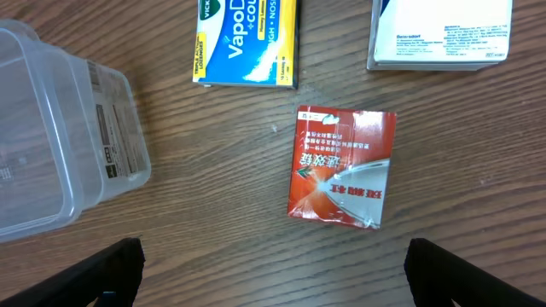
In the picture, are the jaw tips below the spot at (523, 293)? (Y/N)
N.
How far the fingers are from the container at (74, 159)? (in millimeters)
~144 mm.
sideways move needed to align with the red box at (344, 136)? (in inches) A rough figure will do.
Right by 2 in.
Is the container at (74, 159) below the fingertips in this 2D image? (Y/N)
N.
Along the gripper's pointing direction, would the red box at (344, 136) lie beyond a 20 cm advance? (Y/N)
N.
